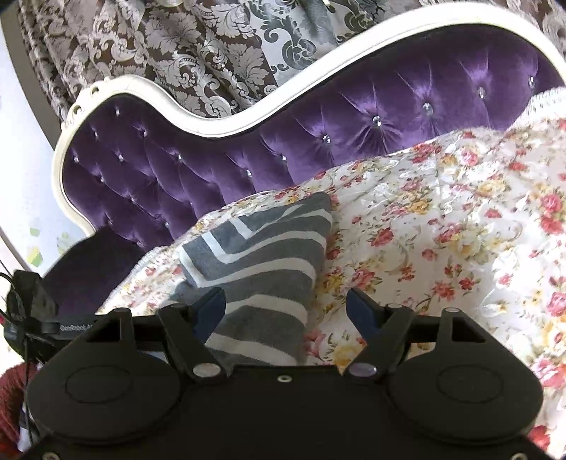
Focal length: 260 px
Report the depth value at the floral bedspread @ (442, 248).
Approx. 17.3 cm.
So how far away from us is the purple tufted headboard @ (248, 142) in this picture?
Approx. 47.9 cm.
Can you tell if the surface at (483, 124) is more than 10 cm away from the camera? Yes or no?
Yes.
